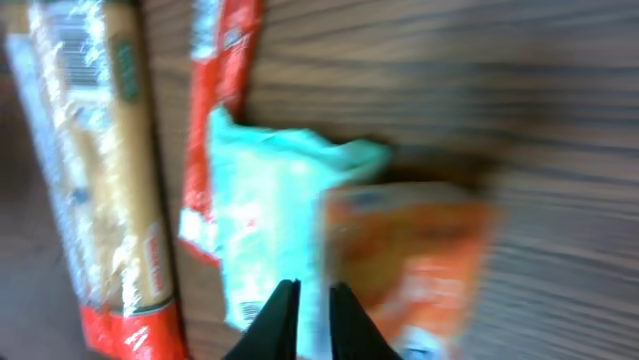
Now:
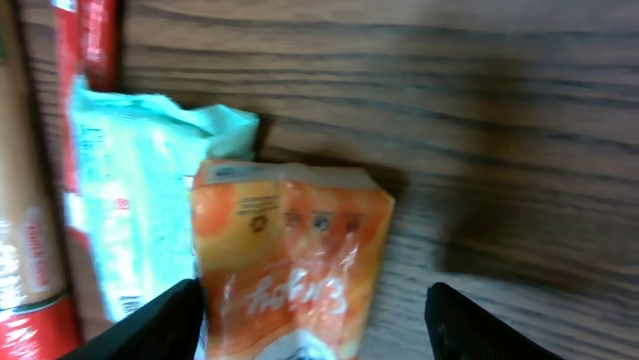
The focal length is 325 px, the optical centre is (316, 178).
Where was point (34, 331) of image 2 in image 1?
[151, 330]
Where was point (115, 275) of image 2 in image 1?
[238, 284]
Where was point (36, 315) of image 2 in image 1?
[153, 316]
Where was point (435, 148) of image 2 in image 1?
[550, 171]
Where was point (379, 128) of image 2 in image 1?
[494, 153]
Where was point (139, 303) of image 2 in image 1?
[258, 306]
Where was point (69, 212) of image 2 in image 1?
[180, 226]
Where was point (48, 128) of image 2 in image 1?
[167, 155]
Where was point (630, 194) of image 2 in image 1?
out of view
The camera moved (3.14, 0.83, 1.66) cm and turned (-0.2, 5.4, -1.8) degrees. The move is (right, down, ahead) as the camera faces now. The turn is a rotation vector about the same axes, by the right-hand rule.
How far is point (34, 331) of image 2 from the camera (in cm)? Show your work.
In image 1: (151, 330)
Lens distortion: small
Without the rotation = (151, 330) rotated by (0.2, -5.4, 1.8) degrees = (106, 331)
Parallax in x = 106 - 34 = 72 px
Pixels from centre = 106 - 316 = -210 px
Depth = (focal length * move right - pixels from centre * move ahead) / parallax = (325 * 3.14 - (-210) * 1.66) / 72 = (1020.5 - (-348.6)) / 72 = 1369.1 / 72 = 19.0 cm
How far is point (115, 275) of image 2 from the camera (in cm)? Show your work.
In image 1: (238, 284)
Lens distortion: small
Without the rotation = (238, 284) rotated by (0.2, -5.4, 1.8) degrees = (201, 283)
Parallax in x = 201 - 115 = 86 px
Pixels from centre = 201 - 316 = -115 px
Depth = (focal length * move right - pixels from centre * move ahead) / parallax = (325 * 3.14 - (-115) * 1.66) / 86 = (1020.5 - (-190.9)) / 86 = 1211.4 / 86 = 14.1 cm
